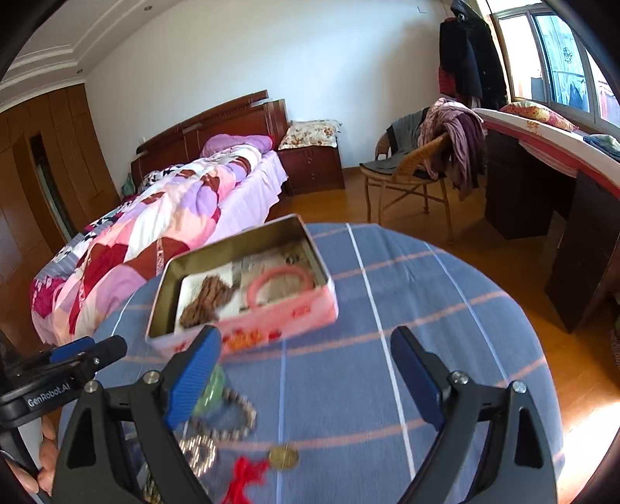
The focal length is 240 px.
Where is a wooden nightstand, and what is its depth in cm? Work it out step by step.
Position in the image: (313, 168)
Edges: (286, 172), (341, 165)
Span in the image = √((341 − 286)² + (172 − 165)²) = 55 px
Real span ≈ 49.0 cm
Distance = focal length × real span ÷ span in the image = 240 × 49.0 ÷ 55 = 213.8 cm
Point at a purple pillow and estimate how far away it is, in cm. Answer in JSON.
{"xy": [223, 140], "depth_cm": 184.6}
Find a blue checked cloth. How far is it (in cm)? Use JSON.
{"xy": [328, 390], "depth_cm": 17.2}
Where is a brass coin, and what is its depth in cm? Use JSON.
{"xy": [283, 457], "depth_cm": 13.2}
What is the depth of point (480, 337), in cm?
15.7
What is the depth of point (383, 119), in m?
1.917
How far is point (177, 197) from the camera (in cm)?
86.3
